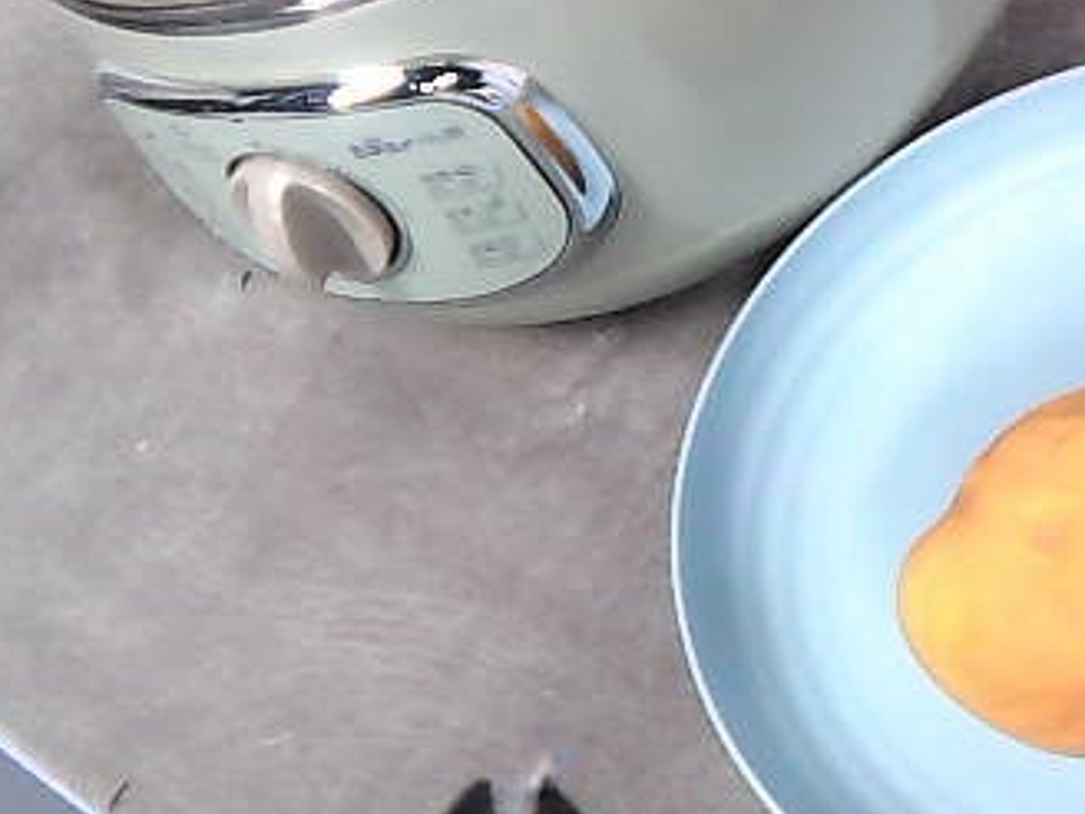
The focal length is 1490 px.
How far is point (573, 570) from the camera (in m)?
0.366
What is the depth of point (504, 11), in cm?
27.9
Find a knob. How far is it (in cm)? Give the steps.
Position in the image: (312, 223)
Endpoints: (233, 198), (396, 252)
Apparent span = √((396 - 233)² + (252 - 198)²) = 172 px
True span ≈ 3.9 cm
Depth = focal length × true span / apparent span = 1490 × 3.9 / 172 = 33.8 cm
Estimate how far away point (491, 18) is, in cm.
28.1
